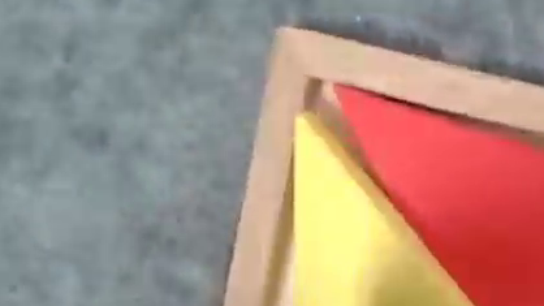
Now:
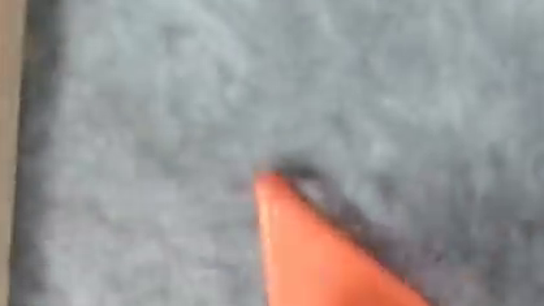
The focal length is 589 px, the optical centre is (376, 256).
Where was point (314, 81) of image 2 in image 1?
out of view
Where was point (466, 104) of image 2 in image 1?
out of view
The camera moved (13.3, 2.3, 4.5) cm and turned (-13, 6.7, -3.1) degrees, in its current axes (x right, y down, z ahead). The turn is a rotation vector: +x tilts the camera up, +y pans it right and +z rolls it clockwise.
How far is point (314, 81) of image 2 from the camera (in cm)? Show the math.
In image 1: out of view, so can't triangulate
Depth ≈ 10.9 cm
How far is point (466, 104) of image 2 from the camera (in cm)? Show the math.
In image 1: out of view, so can't triangulate
Depth ≈ 11.0 cm
